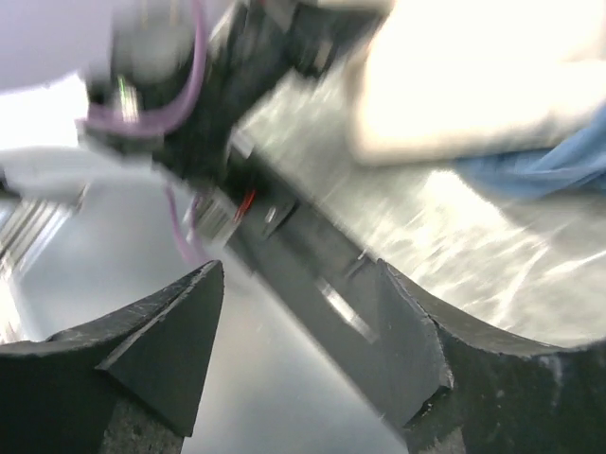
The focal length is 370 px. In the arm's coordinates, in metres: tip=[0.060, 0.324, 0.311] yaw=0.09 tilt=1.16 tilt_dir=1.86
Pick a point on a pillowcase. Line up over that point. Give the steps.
Pillowcase: at (555, 163)
Where the gripper would land: (422, 299)
Offset right in the image ≈ 0.141 m
Offset up in the image ≈ 0.127 m
Image right, in the arm's axes = (cos(yaw), sin(yaw)) = (cos(0.09), sin(0.09)) = (0.996, 0.090)
Image up, in the arm's axes = (-sin(yaw), cos(yaw)) = (-0.090, 0.996)
Move = offset right × image right + offset up × image up = 0.141 × (0.996, 0.090) + 0.127 × (-0.090, 0.996) = (0.129, 0.139) m
New position = tip + move = (0.060, 0.324) + (0.129, 0.139) = (0.189, 0.463) m
Length of the move = √(0.129² + 0.139²) = 0.190 m
Lined up already (within 0.02 m)? 0.190 ≥ 0.02, so no
